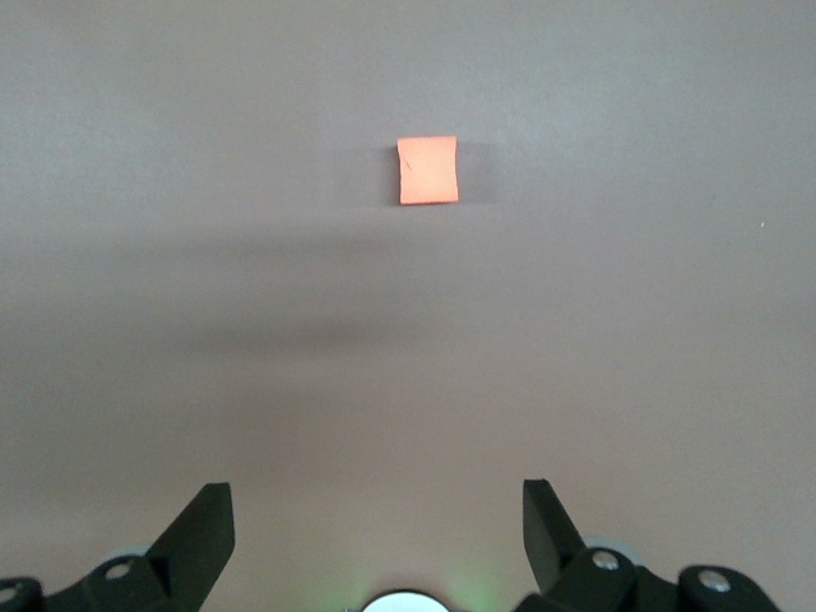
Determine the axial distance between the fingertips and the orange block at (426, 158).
Around 366 millimetres forward.

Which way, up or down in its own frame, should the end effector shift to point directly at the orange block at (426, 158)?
Move up.

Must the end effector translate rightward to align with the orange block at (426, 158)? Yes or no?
yes

